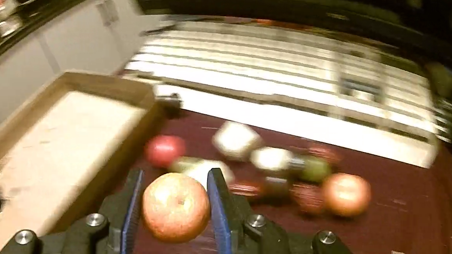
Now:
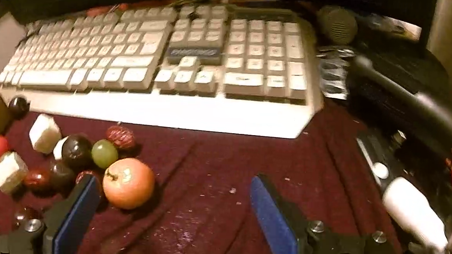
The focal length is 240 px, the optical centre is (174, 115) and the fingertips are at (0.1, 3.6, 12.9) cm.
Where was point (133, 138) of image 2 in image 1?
[336, 156]
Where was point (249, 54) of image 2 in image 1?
[401, 98]
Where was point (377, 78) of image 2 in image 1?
out of view
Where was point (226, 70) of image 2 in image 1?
[390, 108]
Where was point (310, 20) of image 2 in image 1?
[426, 74]
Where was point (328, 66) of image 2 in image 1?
[438, 114]
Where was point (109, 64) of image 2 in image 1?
[289, 81]
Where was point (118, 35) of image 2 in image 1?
[284, 53]
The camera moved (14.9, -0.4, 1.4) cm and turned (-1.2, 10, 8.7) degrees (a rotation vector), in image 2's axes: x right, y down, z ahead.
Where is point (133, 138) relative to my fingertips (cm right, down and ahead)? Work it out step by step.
Match in image 1: (336, 156)
Lens distortion: too large to triangulate
Depth: about 19.0 cm
Right of the camera = (x - centre x) * depth / focal length = (133 - 174) * 19.0 / 240 = -3.2 cm
Down from the camera = (y - centre y) * depth / focal length = (138 - 115) * 19.0 / 240 = 1.8 cm
From the fingertips = (right, down, depth) - fingertips = (-3.2, 1.8, 19.0) - (0.1, 3.6, 12.9) = (-3.3, -1.8, 6.1) cm
Would the fingertips close on that exact spot? no
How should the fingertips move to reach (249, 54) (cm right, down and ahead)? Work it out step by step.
Match in image 1: (401, 98)
Lens distortion: too large to triangulate
Depth: about 20.6 cm
Right of the camera: about 6.9 cm
Down from the camera: about -5.6 cm
From the fingertips = (right, down, depth) - fingertips = (6.9, -5.6, 20.6) - (0.1, 3.6, 12.9) = (6.8, -9.2, 7.7) cm
Would the fingertips close on that exact spot? no
